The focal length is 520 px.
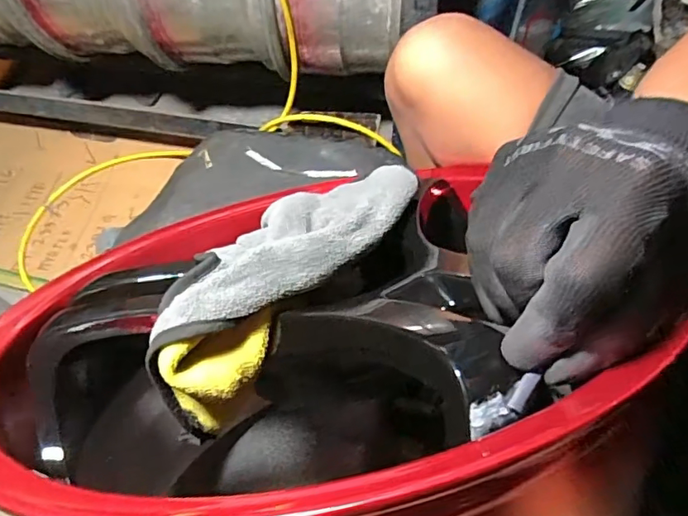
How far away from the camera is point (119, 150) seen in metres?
1.103

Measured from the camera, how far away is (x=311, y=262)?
0.314 m

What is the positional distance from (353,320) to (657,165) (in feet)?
0.494

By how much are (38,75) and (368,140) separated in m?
0.898

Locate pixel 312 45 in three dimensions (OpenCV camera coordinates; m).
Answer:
(-0.049, -0.335, 0.822)

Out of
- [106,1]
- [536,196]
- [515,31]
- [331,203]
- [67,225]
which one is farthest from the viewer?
[67,225]

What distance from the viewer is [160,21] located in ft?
2.745

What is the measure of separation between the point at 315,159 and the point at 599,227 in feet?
2.260

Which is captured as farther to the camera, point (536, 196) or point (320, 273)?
point (320, 273)

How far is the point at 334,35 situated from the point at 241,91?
391 millimetres

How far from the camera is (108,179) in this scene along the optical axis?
42.74 inches

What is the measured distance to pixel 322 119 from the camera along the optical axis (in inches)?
34.30

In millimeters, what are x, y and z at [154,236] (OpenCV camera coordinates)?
(-187, -22, 516)

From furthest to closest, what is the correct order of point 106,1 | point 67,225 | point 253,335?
point 67,225, point 106,1, point 253,335

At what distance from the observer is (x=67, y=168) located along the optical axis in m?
1.104

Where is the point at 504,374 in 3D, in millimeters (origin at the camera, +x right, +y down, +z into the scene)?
(66, 48, 215)

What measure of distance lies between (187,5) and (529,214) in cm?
76.3

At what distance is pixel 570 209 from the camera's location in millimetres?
187

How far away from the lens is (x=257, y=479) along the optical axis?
0.612 metres

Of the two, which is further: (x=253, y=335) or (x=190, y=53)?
(x=190, y=53)

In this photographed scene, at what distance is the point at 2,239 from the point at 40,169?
17.6cm

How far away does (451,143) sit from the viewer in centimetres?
51.3

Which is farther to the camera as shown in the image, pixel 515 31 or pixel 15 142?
pixel 15 142
